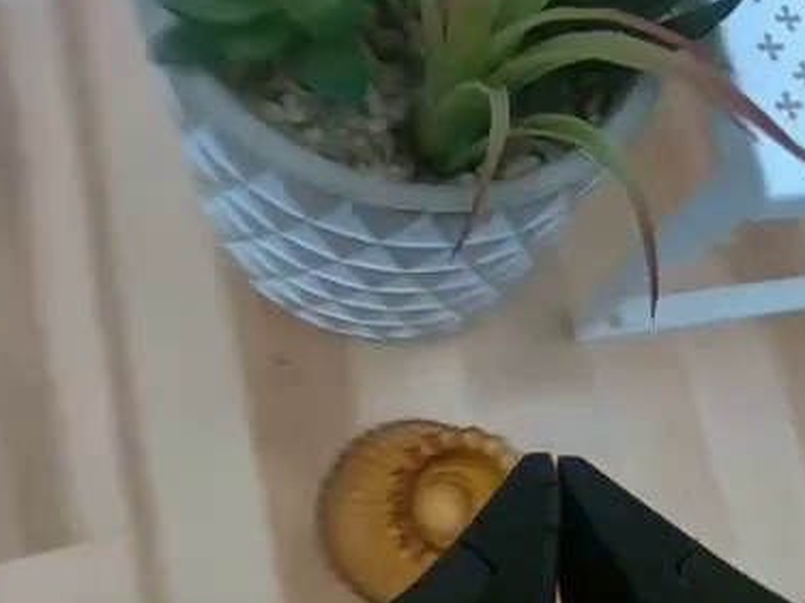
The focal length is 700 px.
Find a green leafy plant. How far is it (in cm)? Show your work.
Pixel: (258, 18)
Edges: (174, 24), (360, 38)
Apparent size = √((360 - 174)² + (38 - 24)²) = 187 px
Physical size ≈ 3.7 cm
Distance = focal length × physical size / apparent size = 700 × 3.7 / 187 = 13.9 cm
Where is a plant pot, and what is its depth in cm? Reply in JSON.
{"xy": [340, 234], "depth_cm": 16.4}
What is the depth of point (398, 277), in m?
0.188
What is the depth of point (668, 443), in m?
0.284
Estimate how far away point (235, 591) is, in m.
0.230
